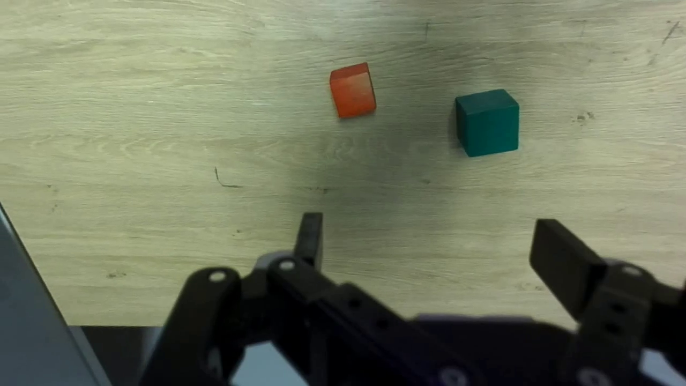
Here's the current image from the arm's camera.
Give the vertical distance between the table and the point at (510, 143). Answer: 2.1 inches
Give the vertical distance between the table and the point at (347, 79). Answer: 0.8 inches
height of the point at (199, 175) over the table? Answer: 0.0 inches
